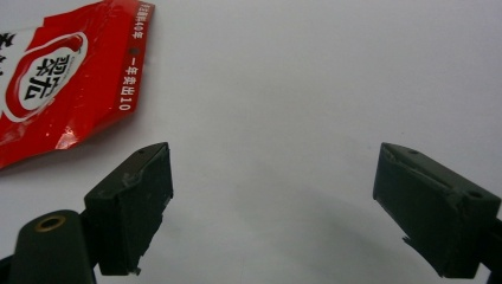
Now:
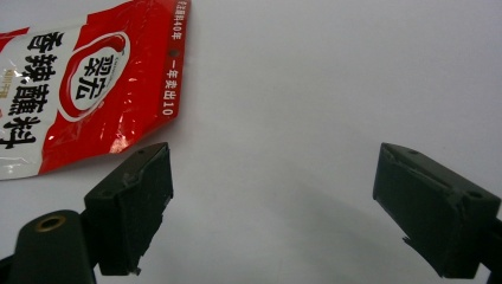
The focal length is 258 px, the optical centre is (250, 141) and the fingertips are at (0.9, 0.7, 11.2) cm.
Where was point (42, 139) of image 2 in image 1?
out of view
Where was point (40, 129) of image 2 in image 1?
out of view
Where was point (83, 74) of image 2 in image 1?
[35, 74]
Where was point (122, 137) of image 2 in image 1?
[71, 133]
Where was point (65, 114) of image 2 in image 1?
[10, 114]
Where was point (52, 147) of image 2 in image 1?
out of view
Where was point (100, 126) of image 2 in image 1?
[47, 123]
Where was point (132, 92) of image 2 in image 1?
[85, 88]
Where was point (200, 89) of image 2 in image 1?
[162, 87]
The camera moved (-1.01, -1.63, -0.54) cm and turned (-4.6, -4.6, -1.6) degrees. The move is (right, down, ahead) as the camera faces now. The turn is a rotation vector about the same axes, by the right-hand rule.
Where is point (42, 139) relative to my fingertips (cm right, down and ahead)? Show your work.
In image 1: out of view, so can't triangulate
Depth by eye: about 17.9 cm
Right of the camera: about -14.6 cm
Down from the camera: about -0.2 cm
From the fingertips = (right, down, depth) - fingertips = (-14.6, -0.2, 17.9) - (0.9, 0.7, 11.2) = (-15.5, -0.9, 6.7) cm
If I closed now, would that point be between the fingertips? no
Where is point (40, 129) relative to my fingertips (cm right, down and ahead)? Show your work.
In image 1: out of view, so can't triangulate
Depth by eye: about 18.3 cm
Right of the camera = (x - centre x) * depth / focal length = (40 - 250) * 18.3 / 258 = -14.9 cm
Down from the camera = (y - centre y) * depth / focal length = (129 - 141) * 18.3 / 258 = -0.9 cm
From the fingertips = (right, down, depth) - fingertips = (-14.9, -0.9, 18.3) - (0.9, 0.7, 11.2) = (-15.8, -1.6, 7.1) cm
If I closed now, would that point be between the fingertips? no
